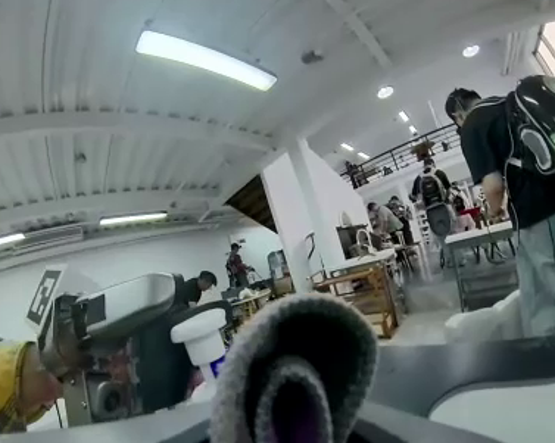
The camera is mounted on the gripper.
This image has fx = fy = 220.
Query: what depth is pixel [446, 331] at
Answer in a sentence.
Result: The estimated depth of pixel [446, 331] from the camera is 1.07 metres.
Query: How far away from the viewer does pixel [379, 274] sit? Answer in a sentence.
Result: Pixel [379, 274] lies at roughly 2.02 metres from the camera.
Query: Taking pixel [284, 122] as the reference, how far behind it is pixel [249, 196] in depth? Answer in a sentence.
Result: How much farther pixel [249, 196] is than pixel [284, 122] from the camera: 1.64 metres.
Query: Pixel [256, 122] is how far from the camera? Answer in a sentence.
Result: Measured from the camera, pixel [256, 122] is 3.06 metres away.
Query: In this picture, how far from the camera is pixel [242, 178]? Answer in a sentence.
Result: From the viewpoint of this photo, pixel [242, 178] is 3.98 metres away.
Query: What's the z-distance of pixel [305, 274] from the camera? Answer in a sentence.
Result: From the lens, pixel [305, 274] is about 3.59 metres away.
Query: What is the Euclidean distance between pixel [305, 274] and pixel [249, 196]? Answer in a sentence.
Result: From pixel [305, 274] to pixel [249, 196] it is 2.18 metres.
